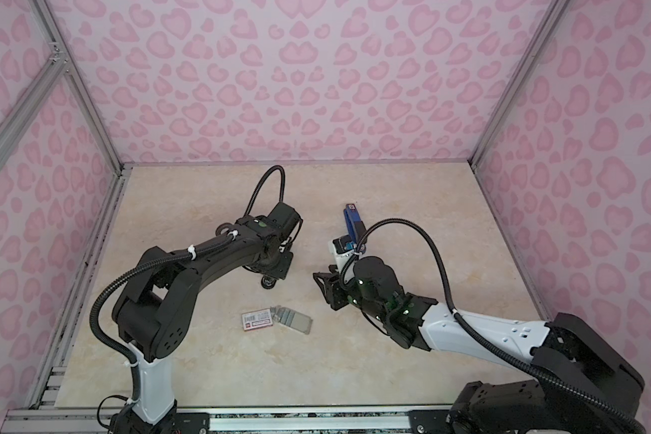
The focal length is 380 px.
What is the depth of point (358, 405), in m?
0.794
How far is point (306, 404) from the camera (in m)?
0.786
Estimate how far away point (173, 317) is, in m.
0.489
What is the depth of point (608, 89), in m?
0.787
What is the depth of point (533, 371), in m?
0.434
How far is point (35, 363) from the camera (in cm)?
87.5
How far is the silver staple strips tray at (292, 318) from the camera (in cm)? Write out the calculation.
Physical size ≈ 10.7 cm
Edges: (270, 311), (313, 326)
Apparent size = √((313 - 270)² + (326 - 311)²) = 46 px
Distance from the camera = focal length × physical size / apparent size = 380 × 10.7 / 46 = 88.4 cm
